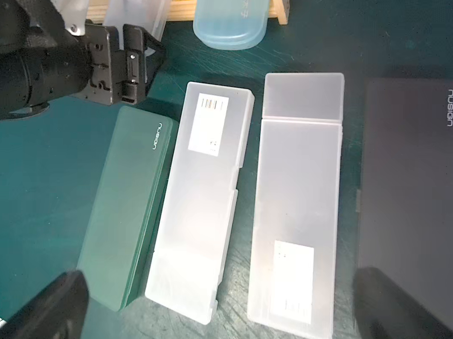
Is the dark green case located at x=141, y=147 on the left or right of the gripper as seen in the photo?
left

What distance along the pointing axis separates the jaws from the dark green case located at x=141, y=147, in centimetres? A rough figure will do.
22

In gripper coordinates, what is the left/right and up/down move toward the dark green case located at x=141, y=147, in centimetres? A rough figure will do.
8 to the left / 7 down

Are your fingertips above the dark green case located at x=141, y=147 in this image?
no

